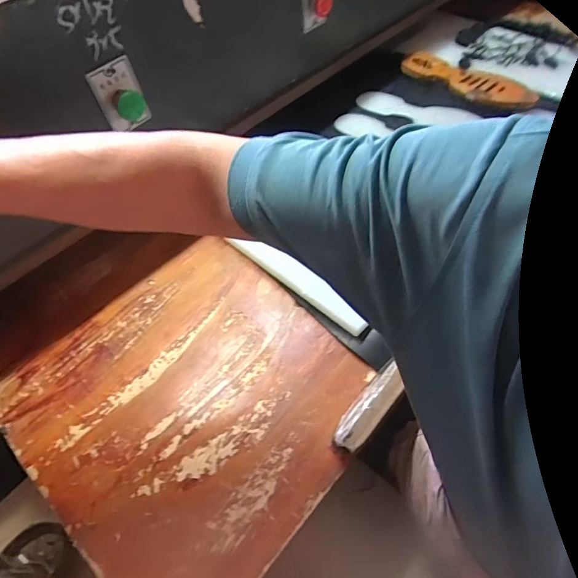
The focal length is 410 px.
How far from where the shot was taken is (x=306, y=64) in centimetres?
82.4

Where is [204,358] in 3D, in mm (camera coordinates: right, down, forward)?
(-120, 99, 587)

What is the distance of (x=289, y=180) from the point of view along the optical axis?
0.289 metres

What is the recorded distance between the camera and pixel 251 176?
29.4 centimetres

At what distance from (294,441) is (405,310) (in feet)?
0.937

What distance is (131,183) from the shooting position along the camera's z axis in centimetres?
31.6

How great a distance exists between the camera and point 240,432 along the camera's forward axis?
52.5 centimetres

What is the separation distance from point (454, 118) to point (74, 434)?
0.860m

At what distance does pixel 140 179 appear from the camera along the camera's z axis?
0.313 meters

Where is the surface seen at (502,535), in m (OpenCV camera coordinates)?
(0.181, 0.210, 0.352)

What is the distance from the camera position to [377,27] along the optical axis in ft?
3.013

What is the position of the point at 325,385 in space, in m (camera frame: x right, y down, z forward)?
(0.050, 0.131, 0.561)

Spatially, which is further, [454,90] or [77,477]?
[454,90]

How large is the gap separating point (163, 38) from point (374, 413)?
63.0 cm

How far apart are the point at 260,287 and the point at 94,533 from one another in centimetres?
37.6

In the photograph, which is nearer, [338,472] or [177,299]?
[338,472]

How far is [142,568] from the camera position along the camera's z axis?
1.441 feet

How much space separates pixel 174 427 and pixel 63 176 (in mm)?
343

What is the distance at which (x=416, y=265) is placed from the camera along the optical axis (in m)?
0.271

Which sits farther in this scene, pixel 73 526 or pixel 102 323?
pixel 102 323

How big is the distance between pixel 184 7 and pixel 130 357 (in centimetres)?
49.6

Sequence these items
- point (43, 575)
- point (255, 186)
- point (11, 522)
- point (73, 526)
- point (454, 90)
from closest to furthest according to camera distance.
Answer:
1. point (255, 186)
2. point (73, 526)
3. point (43, 575)
4. point (11, 522)
5. point (454, 90)

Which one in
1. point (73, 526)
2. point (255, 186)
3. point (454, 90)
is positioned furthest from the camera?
point (454, 90)
